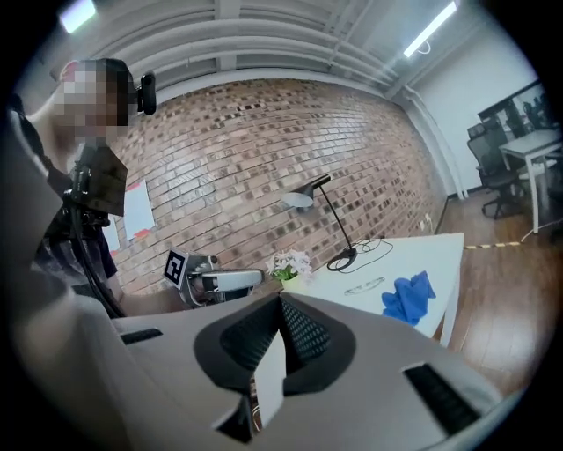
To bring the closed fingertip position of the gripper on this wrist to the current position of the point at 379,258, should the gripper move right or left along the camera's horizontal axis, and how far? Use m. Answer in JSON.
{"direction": "right", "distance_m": 0.448}

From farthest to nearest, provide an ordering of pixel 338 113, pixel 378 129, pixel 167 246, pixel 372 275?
pixel 378 129, pixel 338 113, pixel 167 246, pixel 372 275

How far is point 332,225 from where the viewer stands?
0.789 metres

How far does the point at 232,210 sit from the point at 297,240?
37.9cm

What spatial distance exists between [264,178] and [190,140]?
530 mm

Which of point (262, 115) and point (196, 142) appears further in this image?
point (262, 115)

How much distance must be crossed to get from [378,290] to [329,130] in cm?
112.3

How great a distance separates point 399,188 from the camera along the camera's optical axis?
1.050m

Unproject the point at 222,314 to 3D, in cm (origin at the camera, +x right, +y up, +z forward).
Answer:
(-3.2, -5.0, 6.2)

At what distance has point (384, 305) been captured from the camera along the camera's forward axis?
0.881 feet

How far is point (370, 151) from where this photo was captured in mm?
1007

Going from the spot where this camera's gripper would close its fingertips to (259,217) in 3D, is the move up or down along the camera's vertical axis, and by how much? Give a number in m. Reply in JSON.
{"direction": "up", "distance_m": 0.091}

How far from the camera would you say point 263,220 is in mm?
688

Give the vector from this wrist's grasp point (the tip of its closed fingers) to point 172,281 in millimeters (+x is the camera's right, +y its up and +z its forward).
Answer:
(-184, -48, 80)

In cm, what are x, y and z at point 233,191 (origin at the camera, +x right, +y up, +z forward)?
(-24.6, 17.3, 66.7)

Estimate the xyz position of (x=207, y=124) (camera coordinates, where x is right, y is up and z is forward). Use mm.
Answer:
(-472, 646, 673)

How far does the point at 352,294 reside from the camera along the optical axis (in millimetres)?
389

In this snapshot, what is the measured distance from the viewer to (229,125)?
0.707 metres

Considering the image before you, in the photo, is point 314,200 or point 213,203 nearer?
point 213,203

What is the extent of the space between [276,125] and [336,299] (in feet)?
3.418

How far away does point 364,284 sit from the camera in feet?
1.308

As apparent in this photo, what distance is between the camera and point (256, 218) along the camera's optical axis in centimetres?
68.1

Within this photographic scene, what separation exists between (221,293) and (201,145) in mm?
823

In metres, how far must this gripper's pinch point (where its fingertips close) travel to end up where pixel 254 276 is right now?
0.115

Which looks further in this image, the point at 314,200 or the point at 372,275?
the point at 314,200

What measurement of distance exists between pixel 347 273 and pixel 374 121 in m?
1.767

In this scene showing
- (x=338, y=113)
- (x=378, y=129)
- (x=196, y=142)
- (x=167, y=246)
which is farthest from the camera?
(x=378, y=129)
